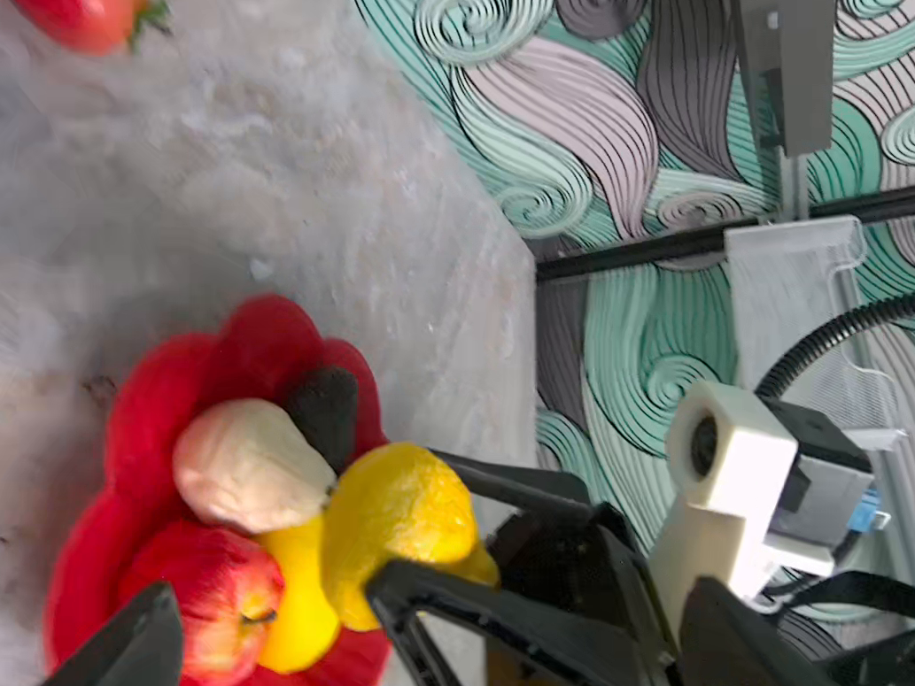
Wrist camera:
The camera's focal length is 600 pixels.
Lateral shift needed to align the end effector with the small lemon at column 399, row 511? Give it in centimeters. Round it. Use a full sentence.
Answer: In the left-right direction, the small lemon at column 399, row 511 is displaced from the claw by 1 centimetre left.
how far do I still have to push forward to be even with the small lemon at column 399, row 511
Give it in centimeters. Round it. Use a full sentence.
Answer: Along the gripper's pointing direction, the small lemon at column 399, row 511 lies ahead of the fingertips by 6 centimetres.
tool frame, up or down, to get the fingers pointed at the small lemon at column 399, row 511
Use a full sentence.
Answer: To aim directly at the small lemon at column 399, row 511, the end effector must shift, in its own frame, down.
